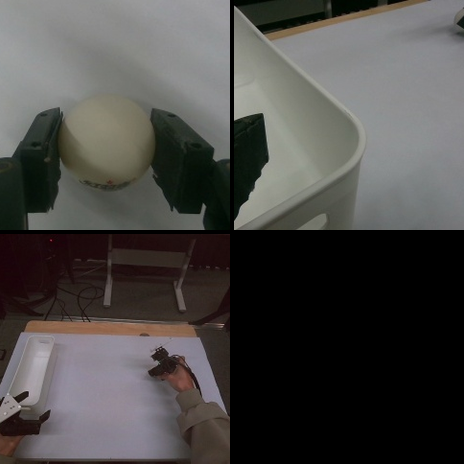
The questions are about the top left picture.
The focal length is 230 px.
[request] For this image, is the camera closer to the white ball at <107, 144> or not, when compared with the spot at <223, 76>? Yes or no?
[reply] yes
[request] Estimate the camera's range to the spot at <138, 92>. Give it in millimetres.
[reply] The spot at <138, 92> sits about 135 mm away.
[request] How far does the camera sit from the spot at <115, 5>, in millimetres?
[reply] Depth: 139 mm.
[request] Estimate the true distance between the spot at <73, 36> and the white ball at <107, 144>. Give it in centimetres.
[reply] Roughly 8.2 cm.
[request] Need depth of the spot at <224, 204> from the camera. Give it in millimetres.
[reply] Close to 62 mm.
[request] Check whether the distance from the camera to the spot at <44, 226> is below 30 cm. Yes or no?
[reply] yes
